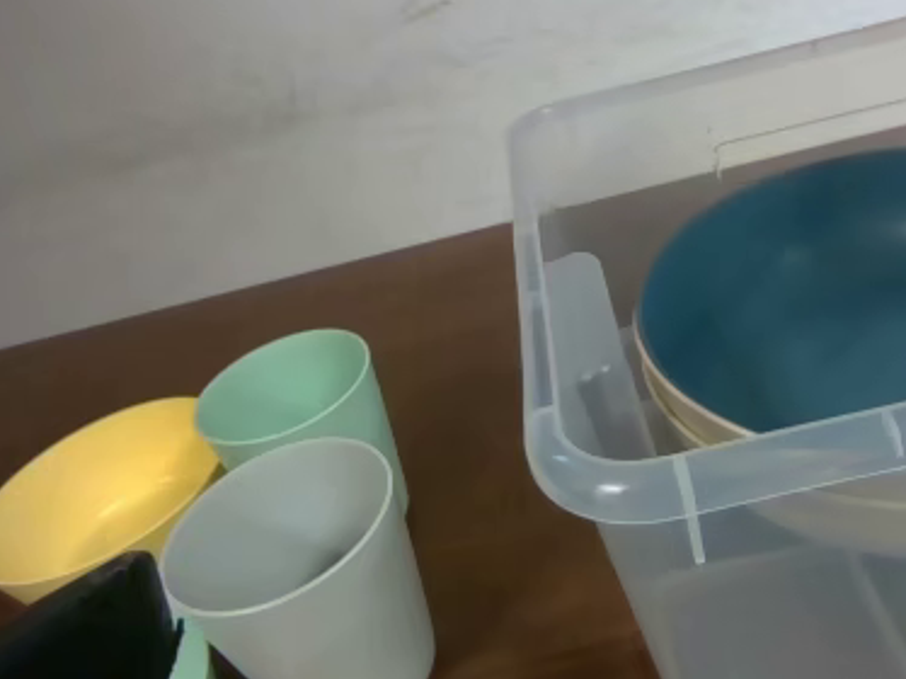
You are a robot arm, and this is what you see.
The straight-line distance between the gripper tips and the container at (776,602) is 12.6 centimetres.
Relative to the gripper, the green cup at (296,394) is on the left.
To be level with the blue bowl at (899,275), the gripper must still advance 26.9 centimetres.
Relative to my fingers, the blue bowl is on my right.
The remaining forward travel before the fingers are even with the green cup at (296,394) is 23.8 centimetres.
